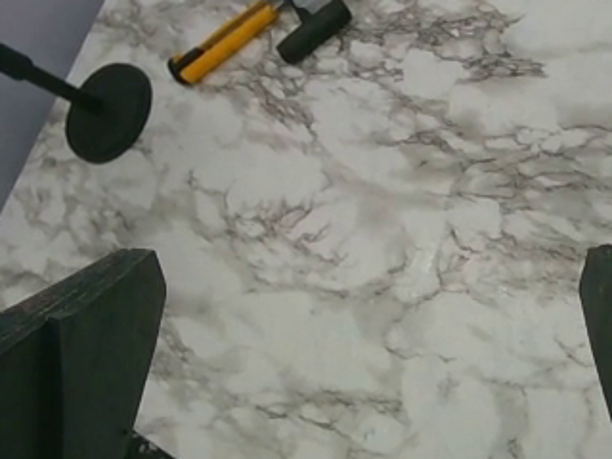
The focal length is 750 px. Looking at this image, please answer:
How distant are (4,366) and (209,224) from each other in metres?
0.588

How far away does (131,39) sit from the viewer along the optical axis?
823 mm

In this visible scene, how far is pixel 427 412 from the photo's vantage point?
52.1 cm

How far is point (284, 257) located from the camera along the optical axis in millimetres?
626

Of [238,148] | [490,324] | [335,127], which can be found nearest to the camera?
[490,324]

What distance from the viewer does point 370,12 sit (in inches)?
25.39

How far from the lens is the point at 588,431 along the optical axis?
1.498 ft

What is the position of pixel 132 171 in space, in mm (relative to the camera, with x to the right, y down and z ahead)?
(-168, -58, 760)

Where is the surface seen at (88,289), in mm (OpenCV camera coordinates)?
(-33, 9, 121)

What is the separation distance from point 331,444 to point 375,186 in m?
0.195

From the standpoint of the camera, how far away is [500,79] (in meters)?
0.555

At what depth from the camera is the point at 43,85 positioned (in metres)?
0.724

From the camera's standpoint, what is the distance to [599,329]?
133 millimetres

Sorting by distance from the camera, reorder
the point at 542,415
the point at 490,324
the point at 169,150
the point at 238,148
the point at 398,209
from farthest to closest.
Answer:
the point at 169,150, the point at 238,148, the point at 398,209, the point at 490,324, the point at 542,415

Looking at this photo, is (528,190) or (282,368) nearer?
(528,190)

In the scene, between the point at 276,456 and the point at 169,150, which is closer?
the point at 276,456

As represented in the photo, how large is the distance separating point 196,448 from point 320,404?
11.9cm

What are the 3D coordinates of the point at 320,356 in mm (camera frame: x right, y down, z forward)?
(12, 95, 582)

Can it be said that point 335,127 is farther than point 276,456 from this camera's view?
Yes

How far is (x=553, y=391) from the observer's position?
0.475m

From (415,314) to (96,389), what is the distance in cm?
43.8

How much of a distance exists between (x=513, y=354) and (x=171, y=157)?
38.9cm

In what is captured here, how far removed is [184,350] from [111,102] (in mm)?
284
